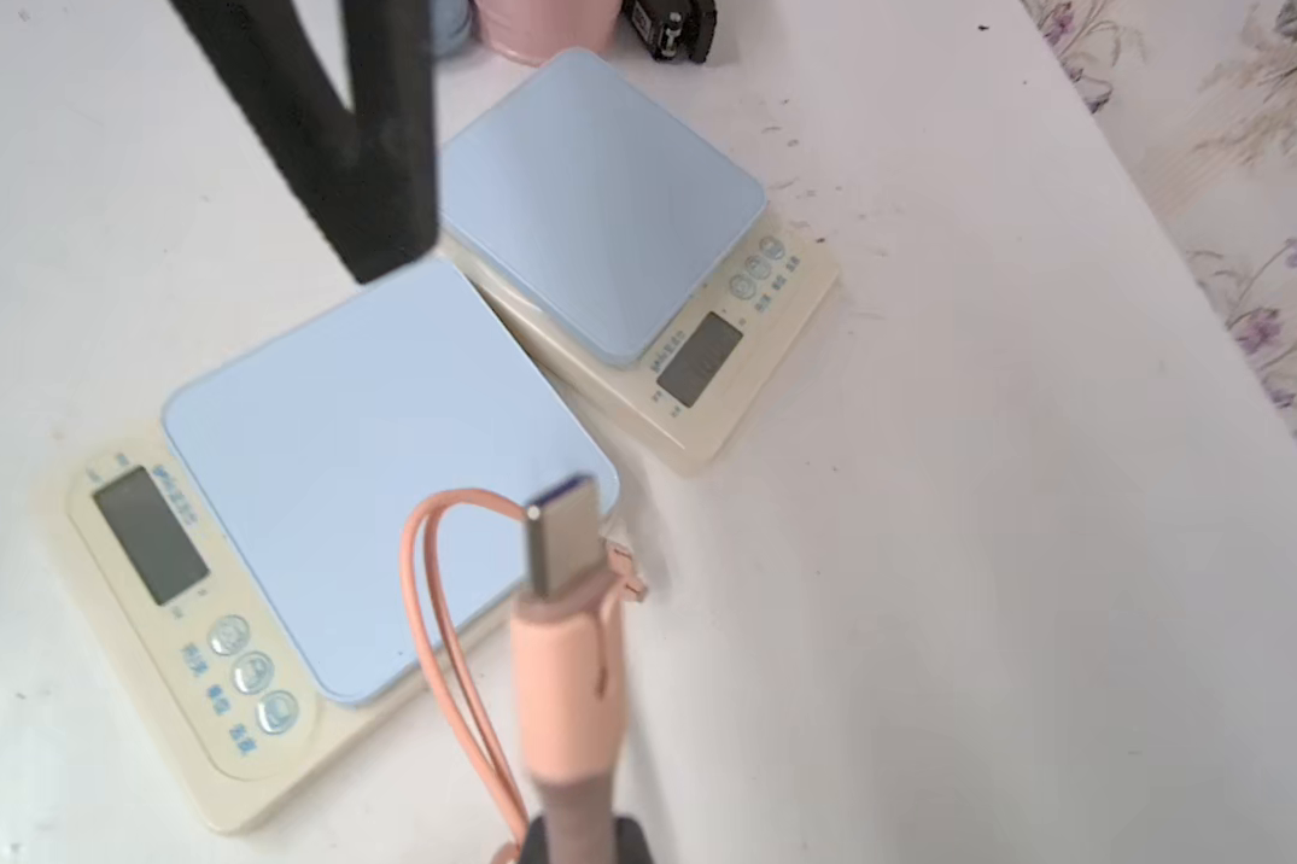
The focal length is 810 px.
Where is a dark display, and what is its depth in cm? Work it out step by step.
Location: (138, 515)
Endpoints: (117, 480), (185, 591)
Size in the image = sqrt((185 - 117)^2 + (591 - 480)^2) = 130 px
True size: about 4.6 cm
Depth = focal length * true size / size in the image = 810 * 4.6 / 130 = 28.7 cm
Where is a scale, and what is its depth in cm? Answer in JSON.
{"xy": [226, 525], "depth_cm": 27.5}
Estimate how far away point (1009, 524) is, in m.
0.371
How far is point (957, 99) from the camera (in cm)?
50.2
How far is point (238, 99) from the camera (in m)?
0.116
